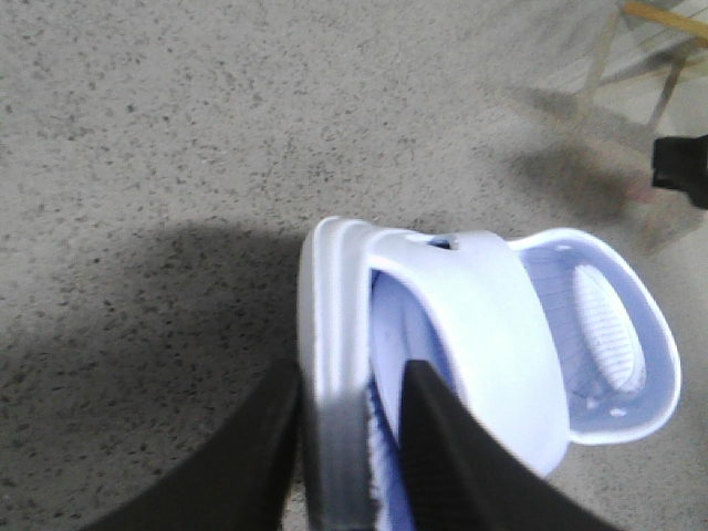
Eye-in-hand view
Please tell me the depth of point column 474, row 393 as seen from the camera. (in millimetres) 152 millimetres.
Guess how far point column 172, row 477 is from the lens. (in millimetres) 70 millimetres.
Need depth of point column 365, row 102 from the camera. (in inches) 12.7 inches.
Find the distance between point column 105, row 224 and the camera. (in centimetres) 19.7 centimetres.
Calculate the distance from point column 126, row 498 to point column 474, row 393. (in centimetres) 11.5 centimetres.
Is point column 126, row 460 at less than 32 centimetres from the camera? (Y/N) Y.
